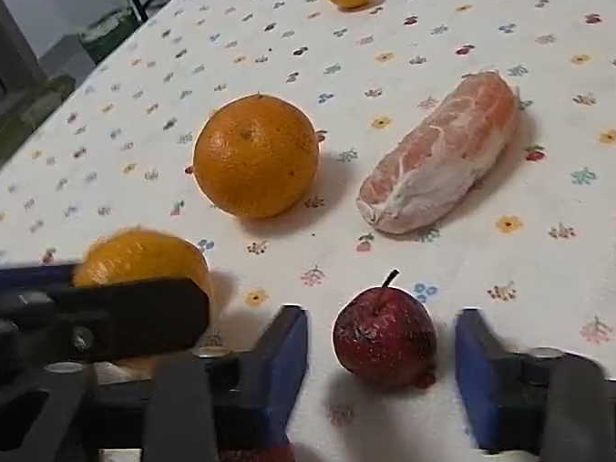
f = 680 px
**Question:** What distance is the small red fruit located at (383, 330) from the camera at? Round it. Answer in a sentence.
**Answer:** The z-distance from the camera to the small red fruit located at (383, 330) is 16cm.

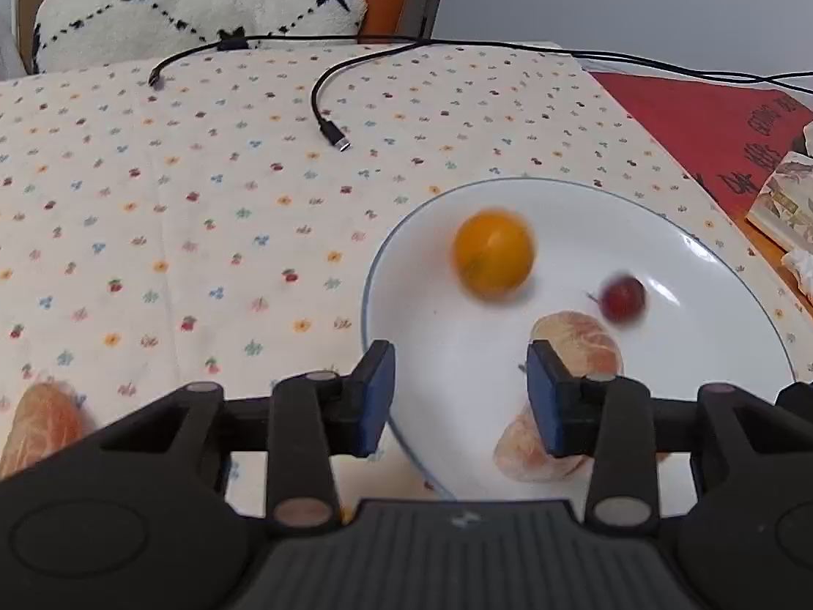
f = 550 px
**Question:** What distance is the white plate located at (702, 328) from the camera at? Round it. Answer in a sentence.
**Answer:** The z-distance from the camera to the white plate located at (702, 328) is 27cm.

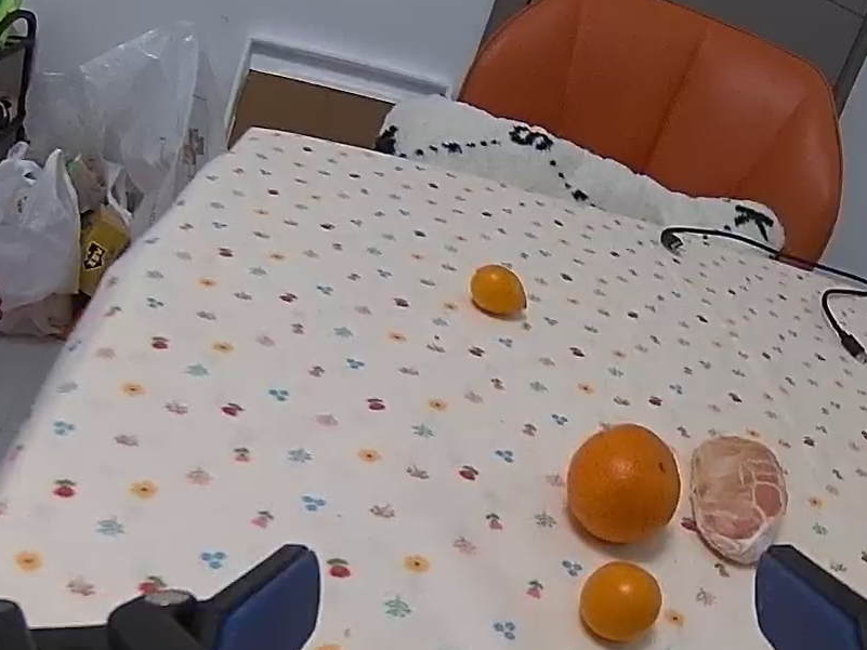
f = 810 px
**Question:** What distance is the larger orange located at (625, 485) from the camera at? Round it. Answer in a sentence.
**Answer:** The z-distance from the camera to the larger orange located at (625, 485) is 27cm.

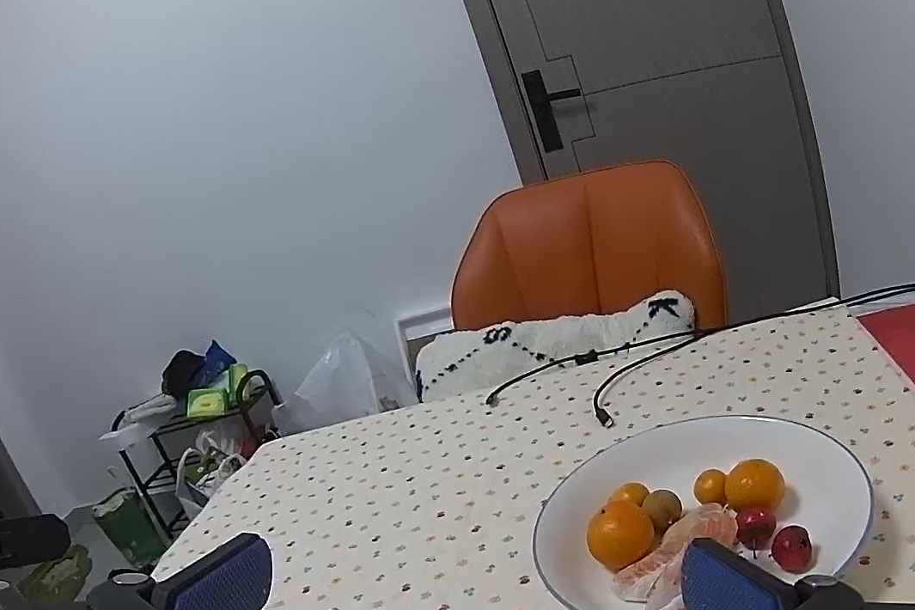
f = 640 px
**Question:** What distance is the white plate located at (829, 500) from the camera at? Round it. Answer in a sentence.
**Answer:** The z-distance from the camera to the white plate located at (829, 500) is 34cm.

